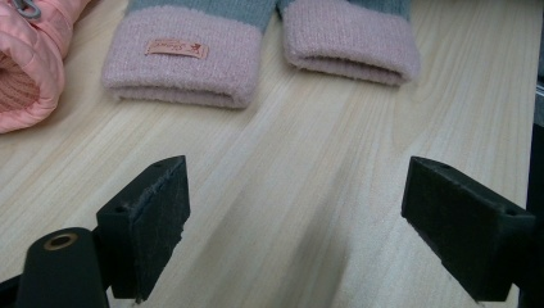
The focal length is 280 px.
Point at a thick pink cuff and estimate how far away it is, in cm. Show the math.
Position in the image: (350, 41)
Edges: (285, 27), (417, 52)
Span in pixels = sqrt((417 - 285)^2 + (52 - 27)^2) = 134 px
True span: about 8.0 cm
Depth = focal length * true span / span in pixels = 280 * 8.0 / 134 = 16.7 cm
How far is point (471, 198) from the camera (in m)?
0.067
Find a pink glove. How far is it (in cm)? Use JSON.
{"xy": [35, 39], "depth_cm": 11.8}
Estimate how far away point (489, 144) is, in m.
0.156
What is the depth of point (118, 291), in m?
0.064
